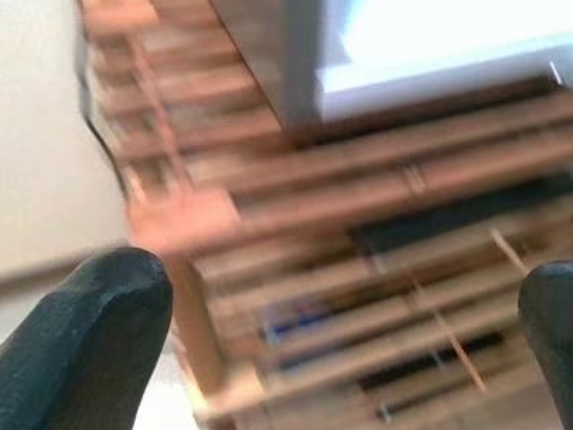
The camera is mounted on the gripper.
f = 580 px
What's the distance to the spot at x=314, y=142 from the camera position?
33.3 centimeters.
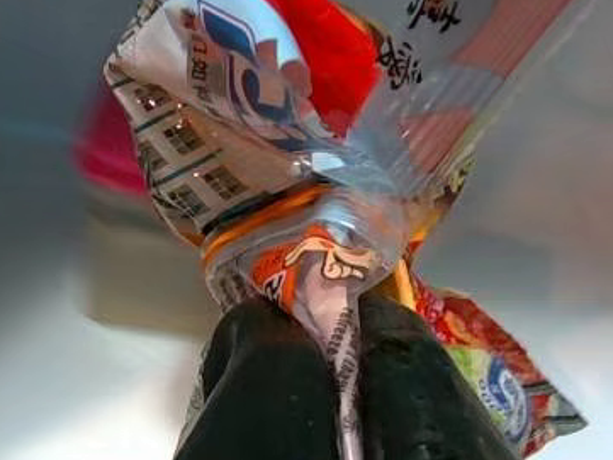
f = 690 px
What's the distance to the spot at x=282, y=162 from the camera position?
9.4 centimeters.
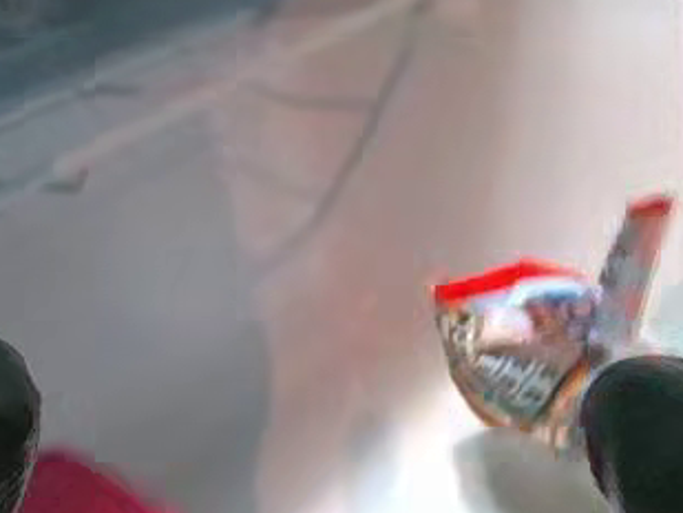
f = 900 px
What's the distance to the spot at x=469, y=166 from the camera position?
39.2 centimeters.
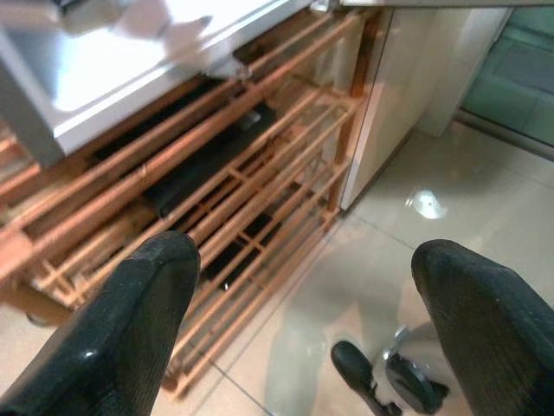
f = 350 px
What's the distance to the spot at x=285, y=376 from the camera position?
78.3 centimeters.
